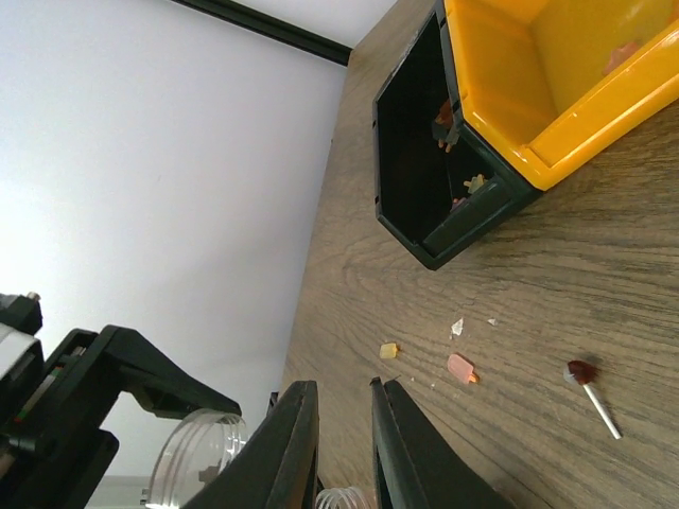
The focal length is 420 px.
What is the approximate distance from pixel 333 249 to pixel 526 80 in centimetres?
43.0

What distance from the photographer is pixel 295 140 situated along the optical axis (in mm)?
857

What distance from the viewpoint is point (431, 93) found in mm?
400

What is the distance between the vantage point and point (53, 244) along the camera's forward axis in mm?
721

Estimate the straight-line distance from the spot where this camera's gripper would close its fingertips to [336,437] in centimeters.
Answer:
47.5

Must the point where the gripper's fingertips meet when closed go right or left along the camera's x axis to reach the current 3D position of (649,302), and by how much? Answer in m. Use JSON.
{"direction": "right", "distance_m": 0.158}

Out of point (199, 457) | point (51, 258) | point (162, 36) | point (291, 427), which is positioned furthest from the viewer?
point (162, 36)

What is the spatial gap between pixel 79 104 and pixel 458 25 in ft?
2.319

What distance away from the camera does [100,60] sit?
0.736 meters

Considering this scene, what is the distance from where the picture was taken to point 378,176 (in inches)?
14.49

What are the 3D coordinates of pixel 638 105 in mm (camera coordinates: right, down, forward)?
(147, -73, 200)

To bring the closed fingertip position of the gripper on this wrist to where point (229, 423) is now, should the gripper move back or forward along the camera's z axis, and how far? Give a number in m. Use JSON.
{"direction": "forward", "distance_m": 0.110}

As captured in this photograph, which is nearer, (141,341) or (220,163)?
(141,341)

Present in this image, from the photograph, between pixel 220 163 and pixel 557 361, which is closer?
pixel 557 361

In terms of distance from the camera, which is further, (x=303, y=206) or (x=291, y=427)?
(x=303, y=206)

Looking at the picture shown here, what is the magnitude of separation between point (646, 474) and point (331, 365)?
427 mm

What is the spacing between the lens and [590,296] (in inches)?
9.46

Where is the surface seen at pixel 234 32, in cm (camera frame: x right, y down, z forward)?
(-20.2, -43.8, 81.0)

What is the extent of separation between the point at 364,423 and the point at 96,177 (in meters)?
0.633

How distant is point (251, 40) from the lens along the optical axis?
821 millimetres

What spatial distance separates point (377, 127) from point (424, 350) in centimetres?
21.5

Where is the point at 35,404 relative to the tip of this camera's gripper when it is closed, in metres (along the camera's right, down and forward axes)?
(-0.147, 0.038, 0.102)

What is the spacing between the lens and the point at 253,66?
32.44 inches

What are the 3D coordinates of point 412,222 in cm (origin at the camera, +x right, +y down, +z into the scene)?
(6.4, -2.8, 35.5)

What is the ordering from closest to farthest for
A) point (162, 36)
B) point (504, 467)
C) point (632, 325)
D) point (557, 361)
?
point (632, 325) < point (557, 361) < point (504, 467) < point (162, 36)

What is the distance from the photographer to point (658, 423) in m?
0.195

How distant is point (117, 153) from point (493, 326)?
2.367 feet
